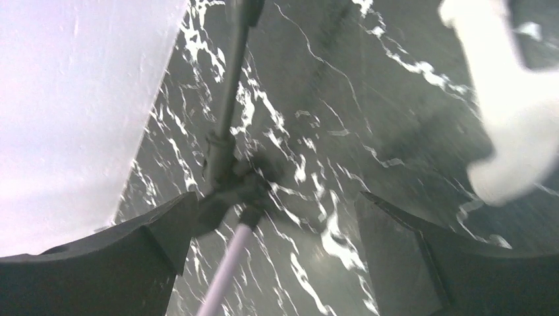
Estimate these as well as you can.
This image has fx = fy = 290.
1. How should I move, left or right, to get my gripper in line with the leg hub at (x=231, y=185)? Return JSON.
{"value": "left"}
